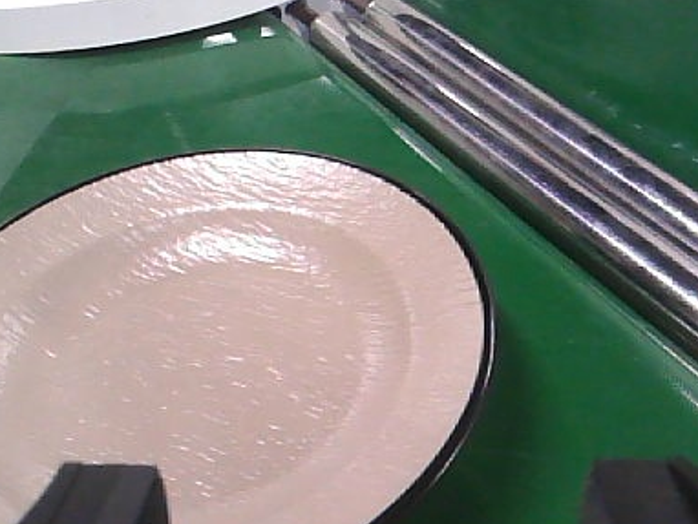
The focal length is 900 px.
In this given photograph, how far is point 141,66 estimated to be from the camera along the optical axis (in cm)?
56.5

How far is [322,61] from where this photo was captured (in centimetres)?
55.9

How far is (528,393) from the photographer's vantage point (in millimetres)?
352

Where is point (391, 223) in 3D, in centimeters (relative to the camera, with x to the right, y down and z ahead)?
(1.8, -1.6, 36.8)

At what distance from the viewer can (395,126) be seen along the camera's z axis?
0.499m

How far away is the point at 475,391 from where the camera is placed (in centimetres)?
29.9

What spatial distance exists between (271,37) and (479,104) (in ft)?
0.500

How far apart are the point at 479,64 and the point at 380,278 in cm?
23.2

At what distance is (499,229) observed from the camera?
42.8 cm

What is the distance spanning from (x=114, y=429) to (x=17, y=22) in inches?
13.45

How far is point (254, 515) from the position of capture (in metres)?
0.293

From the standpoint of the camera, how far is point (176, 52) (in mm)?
575

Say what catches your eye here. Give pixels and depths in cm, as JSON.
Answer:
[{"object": "rollers", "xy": [664, 260], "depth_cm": 40.5}]

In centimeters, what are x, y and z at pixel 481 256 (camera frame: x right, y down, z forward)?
(6.1, -0.2, 41.4)

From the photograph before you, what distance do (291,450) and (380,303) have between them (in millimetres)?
69

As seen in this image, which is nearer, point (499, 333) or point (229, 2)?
point (499, 333)

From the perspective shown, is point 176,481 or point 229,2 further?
point 229,2

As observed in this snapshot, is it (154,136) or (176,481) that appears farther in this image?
(154,136)
